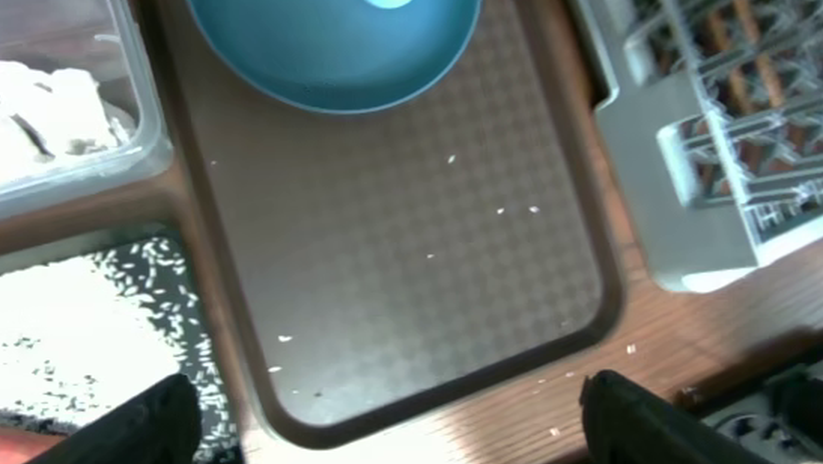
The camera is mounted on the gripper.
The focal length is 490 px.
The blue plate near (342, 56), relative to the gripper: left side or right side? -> left
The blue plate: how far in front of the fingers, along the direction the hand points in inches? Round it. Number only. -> 12
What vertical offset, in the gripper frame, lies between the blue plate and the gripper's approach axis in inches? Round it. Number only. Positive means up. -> 1
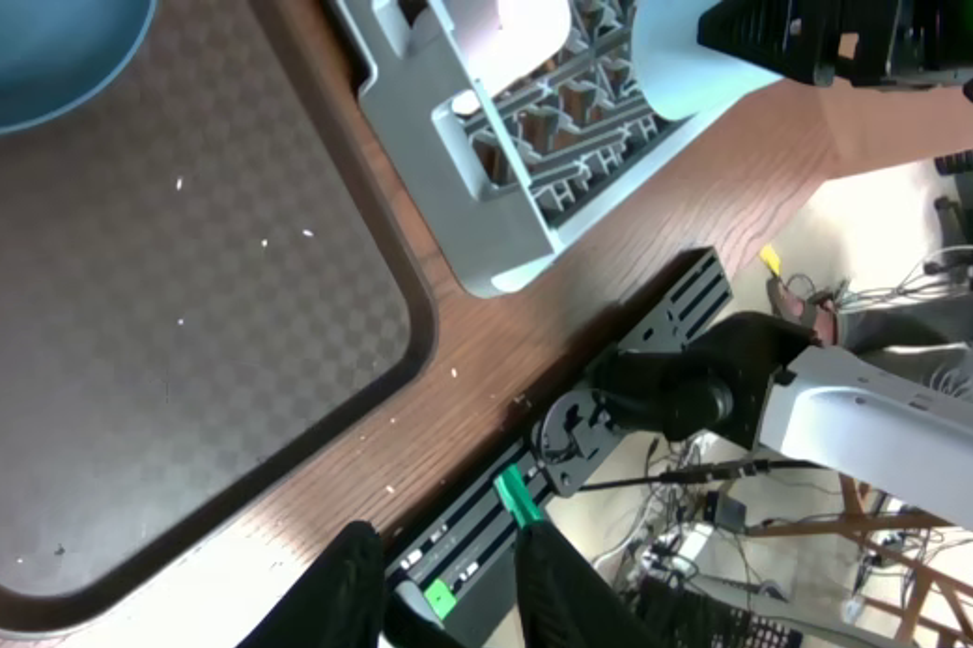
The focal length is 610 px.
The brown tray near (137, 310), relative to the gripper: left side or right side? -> left
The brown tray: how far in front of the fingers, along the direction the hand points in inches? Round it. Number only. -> 9
